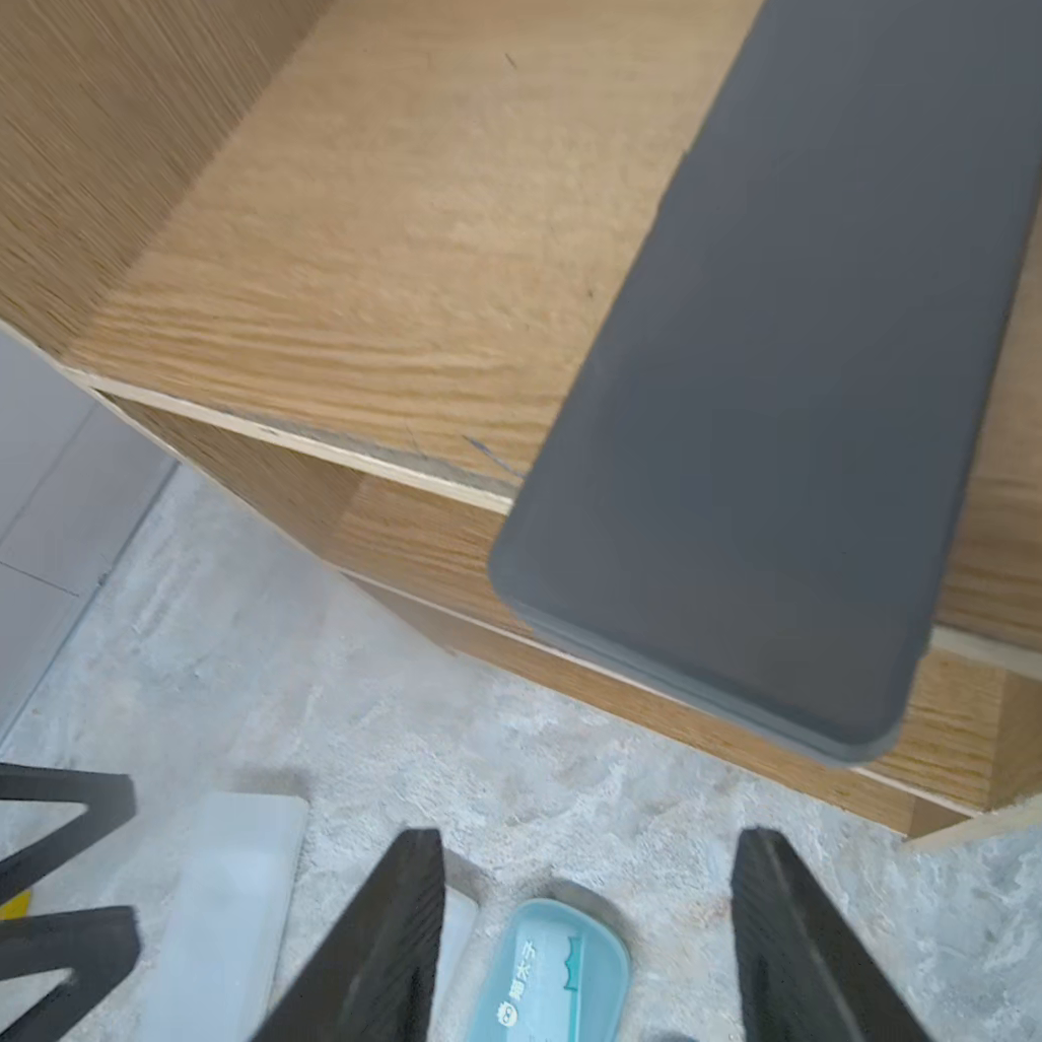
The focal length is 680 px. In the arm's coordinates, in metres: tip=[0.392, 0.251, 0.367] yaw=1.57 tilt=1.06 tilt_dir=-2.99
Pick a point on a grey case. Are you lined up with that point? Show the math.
Grey case: at (726, 532)
Where the gripper would land if lowered straight down: (629, 865)
Gap right in the picture ≈ 0.023 m
Gap up in the picture ≈ 0.043 m
Picture right, in the arm's axes = (cos(yaw), sin(yaw)) = (cos(1.57), sin(1.57)) = (0.001, 1.000)
Picture up, in the arm's axes = (-sin(yaw), cos(yaw)) = (-1.000, 0.001)
Move = gap right × picture right + gap up × picture up = 0.023 × (0.001, 1.000) + 0.043 × (-1.000, 0.001) = (-0.043, 0.023) m
Goal = tip + move = (0.392, 0.251) + (-0.043, 0.023) = (0.349, 0.274) m
Length of the move = √((-0.043)² + 0.023²) = 0.049 m
Lined up (within 0.02 m)? 0.049 ≥ 0.02, so no
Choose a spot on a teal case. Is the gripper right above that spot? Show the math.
Teal case: at (557, 980)
Where the gripper would land if lowered straight down: (629, 865)
Gap right in the picture ≈ -0.110 m
Gap up in the picture ≈ -0.029 m
Picture right, in the arm's axes = (cos(yaw), sin(yaw)) = (cos(1.57), sin(1.57)) = (0.001, 1.000)
Picture up, in the arm's axes = (-sin(yaw), cos(yaw)) = (-1.000, 0.001)
Move = gap right × picture right + gap up × picture up = -0.110 × (0.001, 1.000) + (-0.029) × (-1.000, 0.001) = (0.029, -0.110) m
Goal = tip + move = (0.392, 0.251) + (0.029, -0.110) = (0.421, 0.141) m
Length of the move = √(0.029² + (-0.110)²) = 0.114 m
Lined up (within 0.02 m)? 0.114 ≥ 0.02, so no
